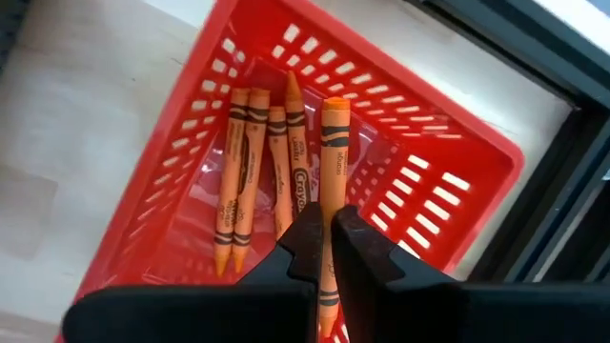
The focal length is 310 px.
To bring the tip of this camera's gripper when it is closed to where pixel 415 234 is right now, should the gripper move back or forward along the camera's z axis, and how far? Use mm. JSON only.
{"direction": "forward", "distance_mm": 26}

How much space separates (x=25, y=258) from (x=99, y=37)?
11.1cm

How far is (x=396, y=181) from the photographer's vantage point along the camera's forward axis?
0.156 metres

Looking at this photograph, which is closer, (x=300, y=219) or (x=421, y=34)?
(x=300, y=219)

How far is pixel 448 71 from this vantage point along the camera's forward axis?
15.5 cm

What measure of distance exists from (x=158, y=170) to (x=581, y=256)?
242mm

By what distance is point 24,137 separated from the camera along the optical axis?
0.132 m

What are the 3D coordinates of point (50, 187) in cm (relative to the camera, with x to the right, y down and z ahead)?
(-11.4, 0.8, 14.0)

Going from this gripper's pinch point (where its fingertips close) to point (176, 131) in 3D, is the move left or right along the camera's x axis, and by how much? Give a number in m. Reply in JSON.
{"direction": "left", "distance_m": 0.048}

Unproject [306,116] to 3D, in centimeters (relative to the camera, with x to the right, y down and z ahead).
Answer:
(0.3, -2.5, 14.6)

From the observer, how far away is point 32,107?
0.425 feet

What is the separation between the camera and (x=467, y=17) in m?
0.133

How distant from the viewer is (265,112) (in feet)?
0.442

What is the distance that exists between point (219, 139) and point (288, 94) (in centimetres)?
3.8

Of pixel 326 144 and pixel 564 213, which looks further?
pixel 564 213

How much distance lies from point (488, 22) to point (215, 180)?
142 millimetres

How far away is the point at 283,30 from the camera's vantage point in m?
0.102

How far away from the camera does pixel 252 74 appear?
0.449 ft

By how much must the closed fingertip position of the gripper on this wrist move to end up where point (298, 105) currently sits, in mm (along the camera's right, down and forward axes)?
(-12, -47, 27)

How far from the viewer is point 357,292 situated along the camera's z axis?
0.075 metres

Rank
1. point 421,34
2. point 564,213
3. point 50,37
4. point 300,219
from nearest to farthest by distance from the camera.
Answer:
point 300,219
point 50,37
point 421,34
point 564,213

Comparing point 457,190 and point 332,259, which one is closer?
point 332,259

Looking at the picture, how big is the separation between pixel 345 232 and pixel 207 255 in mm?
97

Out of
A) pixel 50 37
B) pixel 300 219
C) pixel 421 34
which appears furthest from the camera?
pixel 421 34

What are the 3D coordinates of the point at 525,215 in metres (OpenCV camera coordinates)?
(0.130, 0.026, 0.177)

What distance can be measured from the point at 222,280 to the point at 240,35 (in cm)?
11.8

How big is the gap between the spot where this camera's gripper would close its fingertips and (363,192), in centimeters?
5.8
